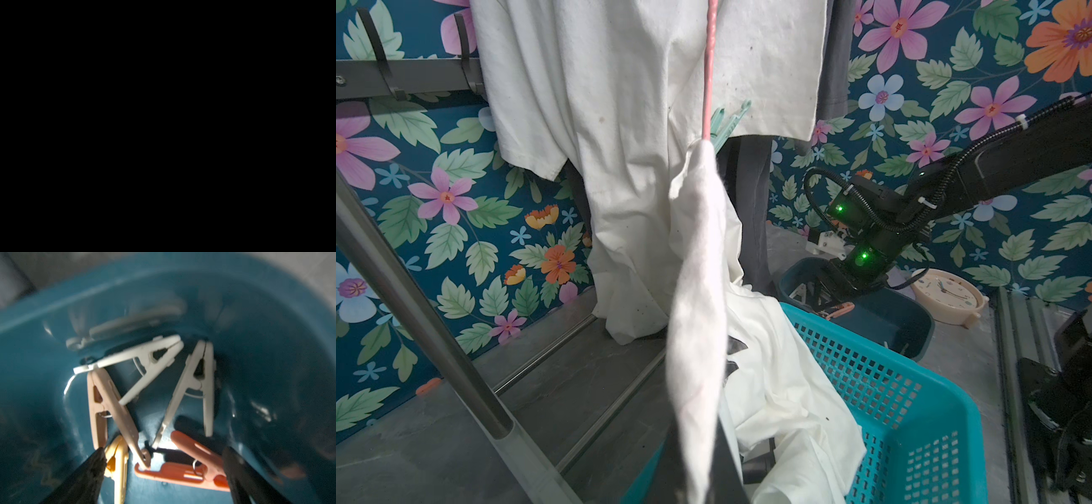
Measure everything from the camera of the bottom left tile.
Is the spot at (x=231, y=407) more remote from the camera than the spot at (x=260, y=481)?
Answer:
yes
For the spot at (x=71, y=485) and the spot at (x=238, y=422), whose distance to the camera is larger?
Answer:
the spot at (x=238, y=422)
Are the camera and the spot at (x=165, y=489) separated by more than 300 millimeters?
Answer:
no
Calculate the distance from the spot at (x=231, y=407) to the spot at (x=165, y=489).
Answer:
85 millimeters
Based on this photo, what's the distance between the spot at (x=217, y=486) and the spot at (x=164, y=465)?
Answer:
40 millimeters
